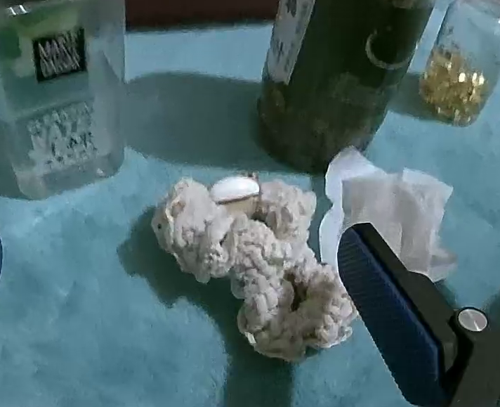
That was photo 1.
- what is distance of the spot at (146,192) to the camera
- 6.3 inches or so.
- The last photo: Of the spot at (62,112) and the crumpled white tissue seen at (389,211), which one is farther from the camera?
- The crumpled white tissue seen at (389,211), I'd say.
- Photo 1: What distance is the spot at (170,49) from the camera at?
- The depth is 8.6 inches.
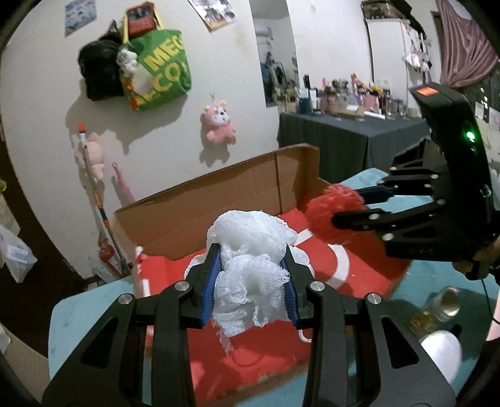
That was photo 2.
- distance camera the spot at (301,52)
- Around 40.2 inches.
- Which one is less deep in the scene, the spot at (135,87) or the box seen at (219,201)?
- the box seen at (219,201)
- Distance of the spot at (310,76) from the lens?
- Approximately 45.0 inches.
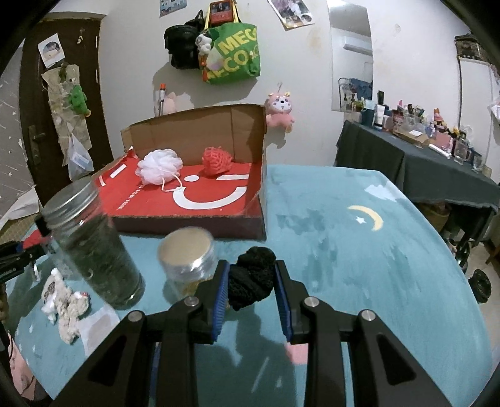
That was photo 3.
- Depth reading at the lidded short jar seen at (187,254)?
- The camera is 4.5 inches from the lidded short jar seen at (187,254).
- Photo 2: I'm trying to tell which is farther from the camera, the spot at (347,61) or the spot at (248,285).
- The spot at (347,61) is deeper.
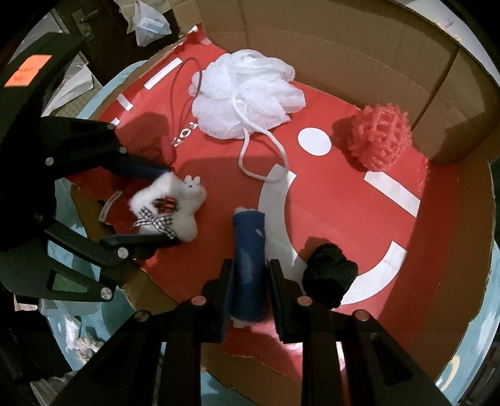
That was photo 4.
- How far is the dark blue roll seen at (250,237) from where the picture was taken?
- Close to 4.7 inches.
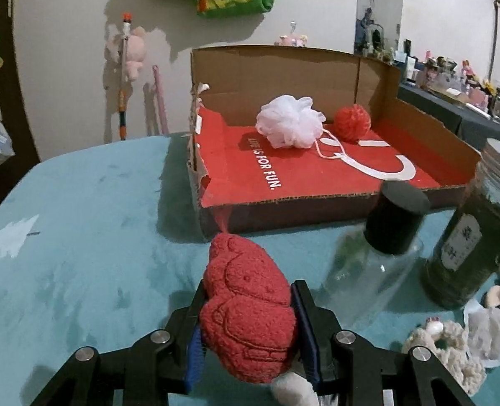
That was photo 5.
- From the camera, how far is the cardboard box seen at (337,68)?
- About 15.2 inches.
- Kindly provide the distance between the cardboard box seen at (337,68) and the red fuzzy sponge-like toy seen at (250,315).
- The distance is about 17.1 inches.
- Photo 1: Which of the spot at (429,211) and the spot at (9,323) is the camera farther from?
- the spot at (429,211)
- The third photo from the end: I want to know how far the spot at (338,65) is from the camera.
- Maybe 31.9 inches.
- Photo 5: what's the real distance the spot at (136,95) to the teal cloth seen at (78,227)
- It's about 42.1 inches.
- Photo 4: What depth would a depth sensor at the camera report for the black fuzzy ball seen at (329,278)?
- 4.0 inches from the camera.
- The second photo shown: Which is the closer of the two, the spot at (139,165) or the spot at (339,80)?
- I'd say the spot at (139,165).
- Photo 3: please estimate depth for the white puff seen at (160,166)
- Roughly 13.6 inches from the viewpoint.
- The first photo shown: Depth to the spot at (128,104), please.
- Depth: 7.4 inches.
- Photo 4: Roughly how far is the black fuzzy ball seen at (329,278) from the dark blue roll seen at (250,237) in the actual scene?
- Close to 2.2 inches.
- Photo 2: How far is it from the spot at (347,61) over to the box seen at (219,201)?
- Estimated: 69.2 inches.
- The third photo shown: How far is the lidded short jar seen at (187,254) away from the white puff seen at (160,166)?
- My estimate is 11.7 inches.
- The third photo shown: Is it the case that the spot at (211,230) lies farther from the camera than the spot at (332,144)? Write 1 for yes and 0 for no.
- 0
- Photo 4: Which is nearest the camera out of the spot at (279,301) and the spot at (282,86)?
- It looks like the spot at (279,301) is nearer.
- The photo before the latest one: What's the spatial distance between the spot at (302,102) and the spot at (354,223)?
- 4.1 inches
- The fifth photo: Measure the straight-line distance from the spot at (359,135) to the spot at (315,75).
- It comes to 4.9 inches.
